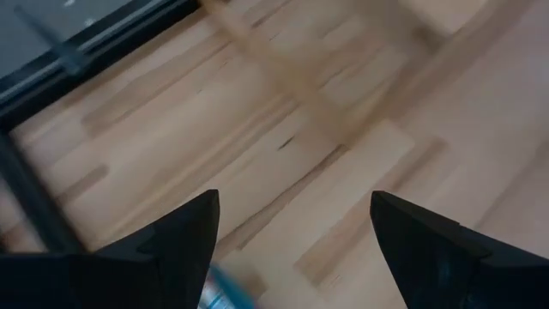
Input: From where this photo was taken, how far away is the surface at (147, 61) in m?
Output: about 0.305 m
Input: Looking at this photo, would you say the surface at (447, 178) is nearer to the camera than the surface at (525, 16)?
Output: yes
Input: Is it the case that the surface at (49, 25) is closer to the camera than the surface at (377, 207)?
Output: no
